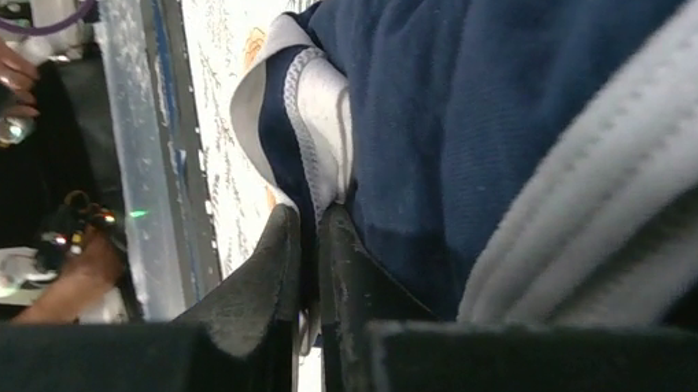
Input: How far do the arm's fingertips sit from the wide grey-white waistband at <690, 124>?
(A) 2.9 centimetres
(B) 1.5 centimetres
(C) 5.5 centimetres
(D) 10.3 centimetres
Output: (D) 10.3 centimetres
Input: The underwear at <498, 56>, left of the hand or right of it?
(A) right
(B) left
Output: (A) right
